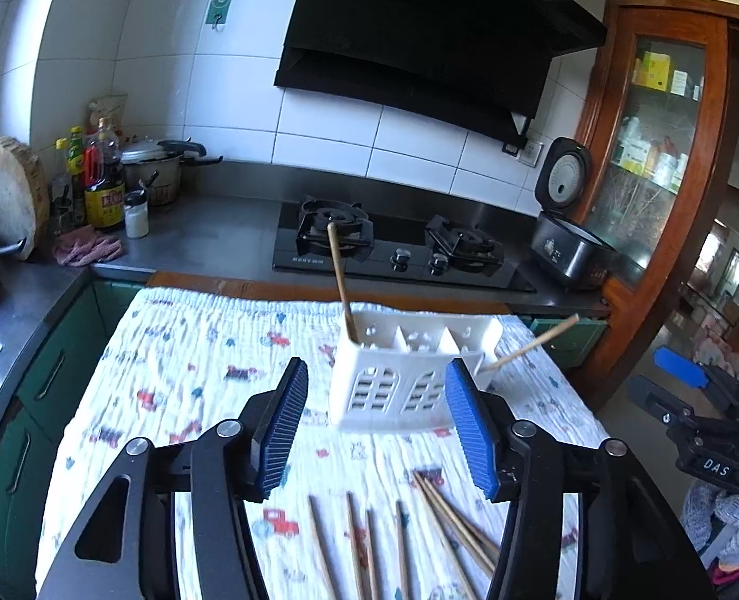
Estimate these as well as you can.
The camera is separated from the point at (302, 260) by 28.8 inches.
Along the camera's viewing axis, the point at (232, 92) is 32.3 inches out.
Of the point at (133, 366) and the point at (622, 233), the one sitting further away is the point at (622, 233).
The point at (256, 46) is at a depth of 29.3 inches.
